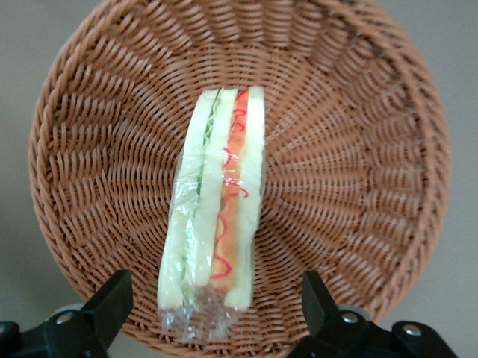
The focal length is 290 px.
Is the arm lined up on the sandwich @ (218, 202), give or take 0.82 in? No.
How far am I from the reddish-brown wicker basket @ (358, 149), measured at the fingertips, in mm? 151
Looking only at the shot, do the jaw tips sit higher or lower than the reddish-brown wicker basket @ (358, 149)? Lower.
